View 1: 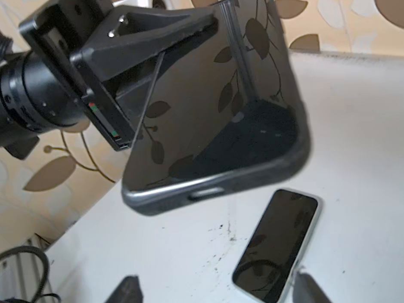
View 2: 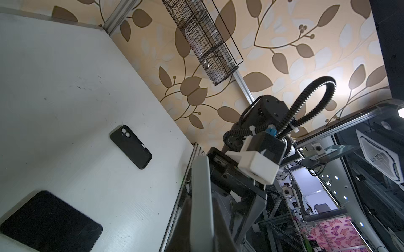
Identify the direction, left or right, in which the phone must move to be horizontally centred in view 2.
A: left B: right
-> B
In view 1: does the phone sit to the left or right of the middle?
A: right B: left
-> A
